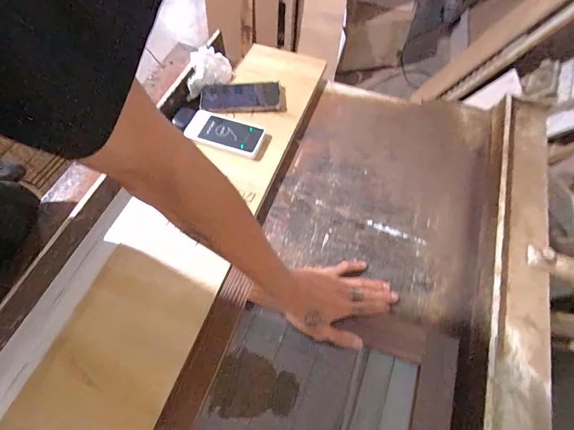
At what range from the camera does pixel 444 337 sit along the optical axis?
1.440 feet

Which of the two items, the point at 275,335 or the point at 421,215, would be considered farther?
the point at 421,215

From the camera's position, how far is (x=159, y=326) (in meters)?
0.449

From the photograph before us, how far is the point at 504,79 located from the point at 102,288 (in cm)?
133.2

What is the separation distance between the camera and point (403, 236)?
0.536 m

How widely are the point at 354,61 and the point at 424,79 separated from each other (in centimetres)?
41.4

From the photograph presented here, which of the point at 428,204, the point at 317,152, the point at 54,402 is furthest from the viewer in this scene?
the point at 317,152

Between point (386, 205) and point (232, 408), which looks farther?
point (386, 205)

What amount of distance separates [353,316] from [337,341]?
4.2cm

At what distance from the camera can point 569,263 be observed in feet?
1.541

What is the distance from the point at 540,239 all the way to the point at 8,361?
803 mm

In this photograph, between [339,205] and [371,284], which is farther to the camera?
[339,205]

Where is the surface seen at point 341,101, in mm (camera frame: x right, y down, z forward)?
(119, -250, 689)

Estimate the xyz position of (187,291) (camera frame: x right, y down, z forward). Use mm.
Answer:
(-149, 115, 469)

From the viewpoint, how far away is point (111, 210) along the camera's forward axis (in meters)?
0.523

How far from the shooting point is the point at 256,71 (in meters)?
0.703

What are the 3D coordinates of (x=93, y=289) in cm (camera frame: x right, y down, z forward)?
(-28.8, 11.2, 46.7)

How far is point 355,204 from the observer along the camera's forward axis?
0.572 metres

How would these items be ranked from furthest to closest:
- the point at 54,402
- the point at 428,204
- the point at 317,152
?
the point at 317,152 > the point at 428,204 > the point at 54,402

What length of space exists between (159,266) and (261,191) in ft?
0.721

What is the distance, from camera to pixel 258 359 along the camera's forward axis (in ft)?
1.526

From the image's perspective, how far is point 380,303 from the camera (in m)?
0.467

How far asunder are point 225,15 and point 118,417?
1.848 meters
